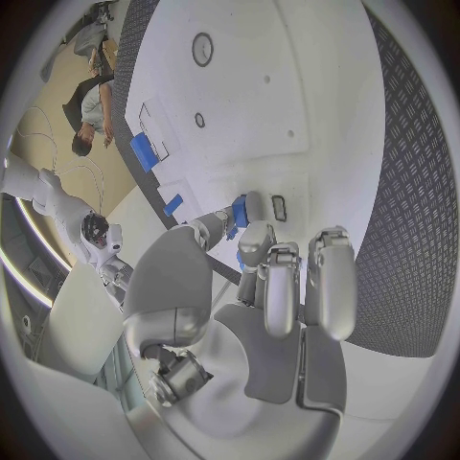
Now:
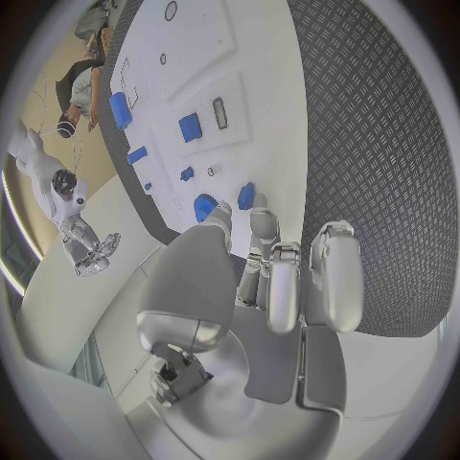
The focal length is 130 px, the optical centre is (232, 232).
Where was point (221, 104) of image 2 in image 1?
[282, 202]
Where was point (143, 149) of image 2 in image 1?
[178, 197]
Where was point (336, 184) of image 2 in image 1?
[371, 272]
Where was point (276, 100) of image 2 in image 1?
[339, 215]
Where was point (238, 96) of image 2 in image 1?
[302, 202]
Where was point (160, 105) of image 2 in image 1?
[198, 166]
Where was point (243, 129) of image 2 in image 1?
[302, 228]
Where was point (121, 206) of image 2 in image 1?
[145, 214]
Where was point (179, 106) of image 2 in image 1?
[226, 179]
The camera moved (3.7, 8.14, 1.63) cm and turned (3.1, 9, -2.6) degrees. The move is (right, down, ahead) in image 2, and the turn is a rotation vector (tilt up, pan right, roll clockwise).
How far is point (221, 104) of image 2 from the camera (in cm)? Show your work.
Same point in image 1: (282, 202)
Lens distortion: small
With the camera's turn undone = (282, 202) rotated by (-3.1, -9, 2.6) degrees = (260, 212)
Parallax in y = 212 − 104 = 108 px
Pixels from centre = 212 − 232 = -20 px
Depth = (focal length × move down − pixels from centre × move ahead) ÷ parallax = (130 × 8.14 − (-20) × 1.63) ÷ 108 = (1058.2 − (-32.6)) ÷ 108 = 1090.8 ÷ 108 = 10.1 cm
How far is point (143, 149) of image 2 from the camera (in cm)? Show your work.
Same point in image 1: (178, 197)
Lens distortion: too large to triangulate
Estimated depth ≈ 18.8 cm
